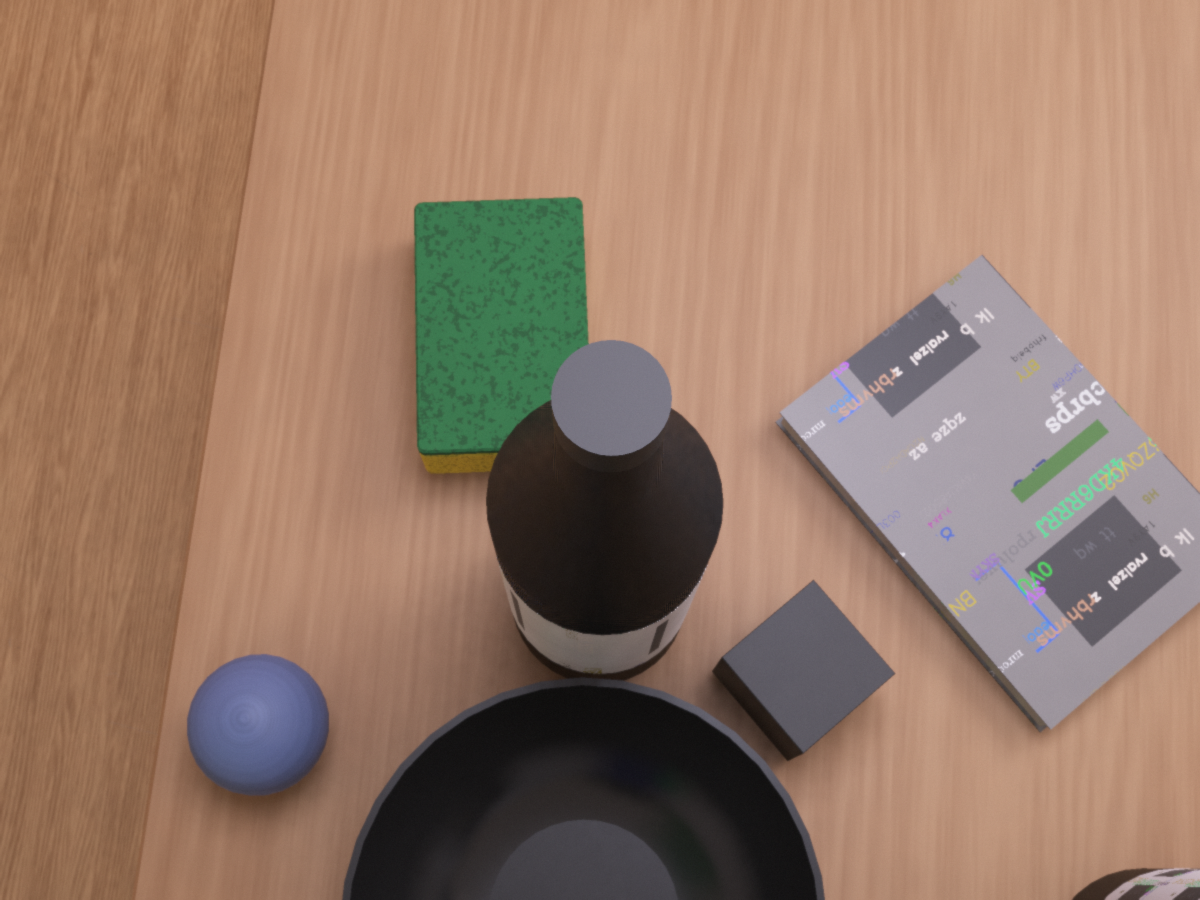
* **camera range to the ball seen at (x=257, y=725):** 23.8 in
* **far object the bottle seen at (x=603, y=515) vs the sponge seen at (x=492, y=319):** the sponge
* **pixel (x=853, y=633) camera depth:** 24.6 in
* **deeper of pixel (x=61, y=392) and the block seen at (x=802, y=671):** pixel (x=61, y=392)
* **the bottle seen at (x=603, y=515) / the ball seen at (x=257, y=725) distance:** 9.0 in
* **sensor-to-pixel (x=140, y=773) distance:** 49.0 in
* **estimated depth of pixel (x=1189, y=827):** 25.8 in
